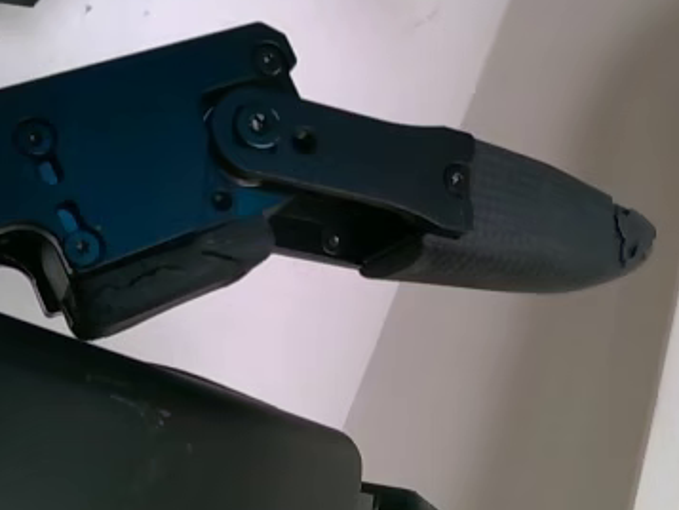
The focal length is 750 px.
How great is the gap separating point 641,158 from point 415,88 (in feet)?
1.645

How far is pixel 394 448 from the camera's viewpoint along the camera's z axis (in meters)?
0.877

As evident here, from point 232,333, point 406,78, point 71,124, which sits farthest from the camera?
point 406,78

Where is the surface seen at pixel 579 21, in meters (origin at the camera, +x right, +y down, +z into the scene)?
(0.356, -0.348, 1.123)

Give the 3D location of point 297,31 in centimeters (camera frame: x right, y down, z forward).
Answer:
(-2.6, -13.5, 45.0)

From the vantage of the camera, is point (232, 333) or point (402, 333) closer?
point (232, 333)

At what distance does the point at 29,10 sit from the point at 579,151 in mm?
930

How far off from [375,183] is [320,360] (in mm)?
534

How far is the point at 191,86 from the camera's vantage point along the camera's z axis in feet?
0.291

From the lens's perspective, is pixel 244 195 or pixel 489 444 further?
pixel 489 444

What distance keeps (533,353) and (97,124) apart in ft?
2.876

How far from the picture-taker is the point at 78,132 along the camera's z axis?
82mm

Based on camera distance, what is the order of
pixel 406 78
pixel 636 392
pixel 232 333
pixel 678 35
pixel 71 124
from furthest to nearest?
pixel 678 35 > pixel 636 392 > pixel 406 78 > pixel 232 333 > pixel 71 124

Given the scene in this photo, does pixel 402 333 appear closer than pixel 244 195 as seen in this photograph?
No

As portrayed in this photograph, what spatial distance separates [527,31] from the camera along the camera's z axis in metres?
1.126

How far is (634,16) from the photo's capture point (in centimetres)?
110.7

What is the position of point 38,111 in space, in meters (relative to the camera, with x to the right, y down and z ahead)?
(-0.033, -0.016, 0.080)

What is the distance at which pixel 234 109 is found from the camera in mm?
88

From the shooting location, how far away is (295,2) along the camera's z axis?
0.440m

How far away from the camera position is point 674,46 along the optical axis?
1075mm

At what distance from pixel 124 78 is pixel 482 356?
0.870 meters

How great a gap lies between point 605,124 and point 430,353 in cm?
43.1

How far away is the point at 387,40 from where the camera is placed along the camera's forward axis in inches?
22.68
